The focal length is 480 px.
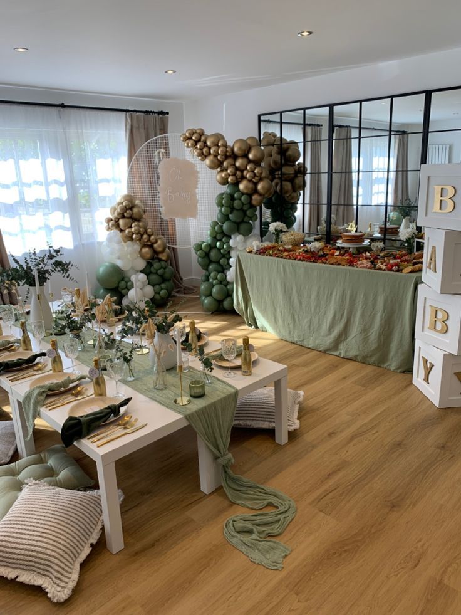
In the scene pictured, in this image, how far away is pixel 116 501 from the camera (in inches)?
78.4

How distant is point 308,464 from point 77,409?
1.26 meters

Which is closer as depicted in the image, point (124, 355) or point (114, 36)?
point (124, 355)

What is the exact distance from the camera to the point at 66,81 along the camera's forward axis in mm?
4789

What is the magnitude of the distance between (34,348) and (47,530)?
1357 mm

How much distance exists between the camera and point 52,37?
3293mm

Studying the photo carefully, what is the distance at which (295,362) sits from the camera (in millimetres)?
4082

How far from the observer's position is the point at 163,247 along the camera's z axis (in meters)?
5.63

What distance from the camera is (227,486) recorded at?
239cm

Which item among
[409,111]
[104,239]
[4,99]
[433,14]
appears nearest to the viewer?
[433,14]

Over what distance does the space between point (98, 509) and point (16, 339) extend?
1.42m

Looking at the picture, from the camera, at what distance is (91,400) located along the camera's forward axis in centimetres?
228

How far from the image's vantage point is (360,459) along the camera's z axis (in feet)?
8.71

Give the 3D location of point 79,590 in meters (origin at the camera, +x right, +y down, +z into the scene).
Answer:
(-0.59, 1.10, 1.86)

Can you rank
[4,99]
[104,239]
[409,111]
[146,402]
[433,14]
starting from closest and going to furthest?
[146,402]
[433,14]
[409,111]
[4,99]
[104,239]

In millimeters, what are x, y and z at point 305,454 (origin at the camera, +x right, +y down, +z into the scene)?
(428, 831, 2717)

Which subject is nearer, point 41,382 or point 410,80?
point 41,382

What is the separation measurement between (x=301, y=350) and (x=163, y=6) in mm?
2856

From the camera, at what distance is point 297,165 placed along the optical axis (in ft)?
16.6

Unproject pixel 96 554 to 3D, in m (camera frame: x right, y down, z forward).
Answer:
(-0.57, 1.05, 2.03)

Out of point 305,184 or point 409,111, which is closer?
point 409,111

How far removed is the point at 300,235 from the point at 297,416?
2.38 metres

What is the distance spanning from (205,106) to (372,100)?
2.47 meters
